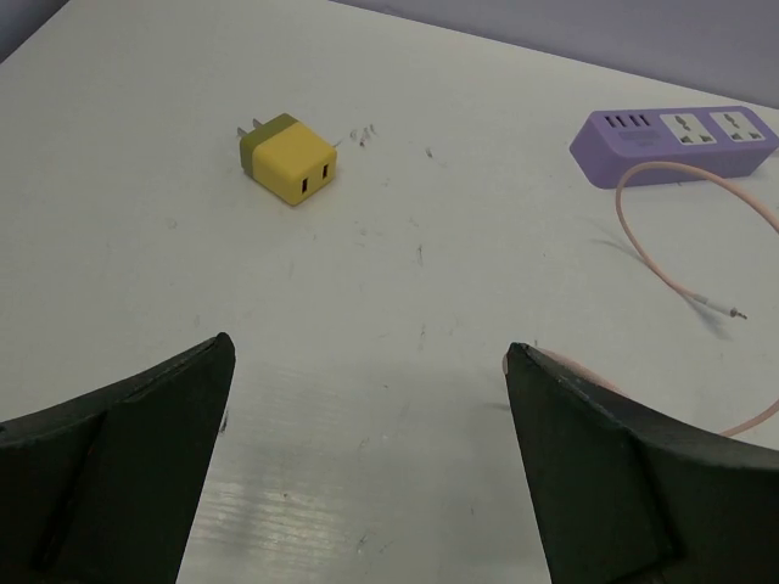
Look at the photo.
- The green strip left or right of gripper?
- Left.
- Is the gripper to the right or left of the yellow plug adapter in the image?
- Right.
- Would a 8 cm forward shift leave the gripper's fingertips short of the yellow plug adapter?
- Yes.
